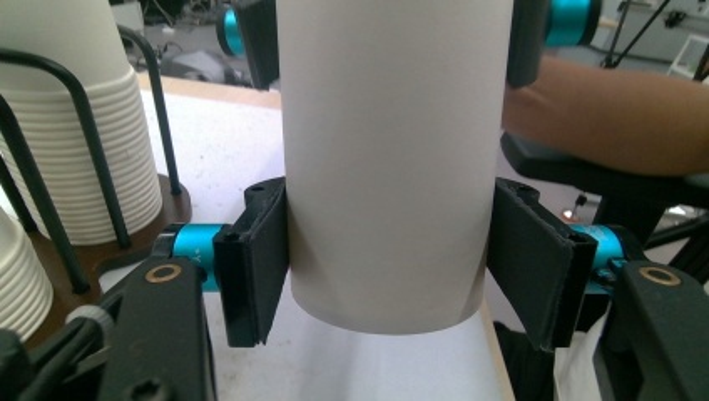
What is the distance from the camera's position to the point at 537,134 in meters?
0.316

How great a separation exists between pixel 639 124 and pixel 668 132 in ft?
0.074

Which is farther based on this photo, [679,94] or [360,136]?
[679,94]

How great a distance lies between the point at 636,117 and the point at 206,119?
0.425 metres

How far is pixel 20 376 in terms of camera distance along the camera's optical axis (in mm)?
53

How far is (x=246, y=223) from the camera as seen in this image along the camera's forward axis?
3.20 inches

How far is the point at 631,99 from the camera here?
0.921ft

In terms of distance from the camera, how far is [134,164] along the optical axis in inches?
9.00

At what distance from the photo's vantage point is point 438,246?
0.283 ft

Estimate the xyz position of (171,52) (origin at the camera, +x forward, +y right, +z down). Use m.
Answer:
(2.635, -1.339, -1.082)

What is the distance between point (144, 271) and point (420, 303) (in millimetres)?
61

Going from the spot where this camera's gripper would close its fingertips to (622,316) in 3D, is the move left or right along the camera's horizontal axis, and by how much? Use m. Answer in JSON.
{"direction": "right", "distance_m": 0.040}

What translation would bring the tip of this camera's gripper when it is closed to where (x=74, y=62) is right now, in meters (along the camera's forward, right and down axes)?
(0.066, -0.149, -0.076)

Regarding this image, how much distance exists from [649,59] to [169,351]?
15.583 ft

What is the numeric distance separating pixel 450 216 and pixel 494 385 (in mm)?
165

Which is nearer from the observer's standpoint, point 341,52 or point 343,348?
point 341,52

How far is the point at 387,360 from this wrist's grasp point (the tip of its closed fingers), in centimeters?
12.6

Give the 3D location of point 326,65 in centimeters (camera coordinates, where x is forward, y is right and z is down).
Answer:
(7.6, -0.6, -2.8)

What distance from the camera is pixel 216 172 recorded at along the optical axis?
0.341 metres

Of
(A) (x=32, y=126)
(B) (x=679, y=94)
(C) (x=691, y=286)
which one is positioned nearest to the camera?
(C) (x=691, y=286)

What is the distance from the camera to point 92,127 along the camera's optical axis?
0.607ft

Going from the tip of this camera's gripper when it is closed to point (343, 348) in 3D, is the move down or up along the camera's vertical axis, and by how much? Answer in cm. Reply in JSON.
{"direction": "down", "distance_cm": 7.8}

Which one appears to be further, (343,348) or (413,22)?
(343,348)

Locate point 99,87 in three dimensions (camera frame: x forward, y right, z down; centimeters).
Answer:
(19.2, -13.6, -6.0)

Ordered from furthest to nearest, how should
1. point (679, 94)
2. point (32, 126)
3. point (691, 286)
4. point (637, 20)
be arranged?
1. point (637, 20)
2. point (679, 94)
3. point (32, 126)
4. point (691, 286)

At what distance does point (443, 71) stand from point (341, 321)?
64 mm

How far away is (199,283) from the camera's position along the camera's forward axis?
0.068 metres
